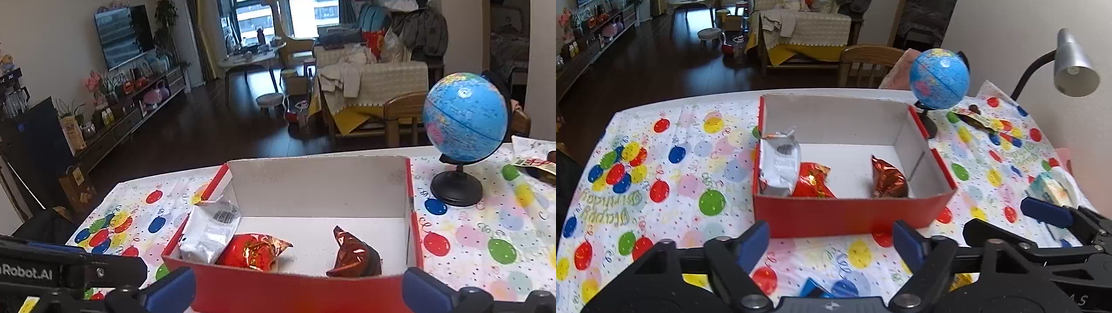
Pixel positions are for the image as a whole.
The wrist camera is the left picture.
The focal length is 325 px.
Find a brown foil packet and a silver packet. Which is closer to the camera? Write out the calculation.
Brown foil packet: pixel (355, 255), depth ~ 35.3 cm
Silver packet: pixel (209, 233), depth ~ 39.0 cm
Comparison: 35.3 < 39.0
Closer to the camera: brown foil packet
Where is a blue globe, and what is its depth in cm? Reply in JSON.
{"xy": [464, 120], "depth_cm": 39.6}
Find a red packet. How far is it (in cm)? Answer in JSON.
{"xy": [253, 253], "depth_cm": 38.7}
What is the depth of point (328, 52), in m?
2.486
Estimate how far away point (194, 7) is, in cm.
401.1
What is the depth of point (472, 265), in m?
0.384
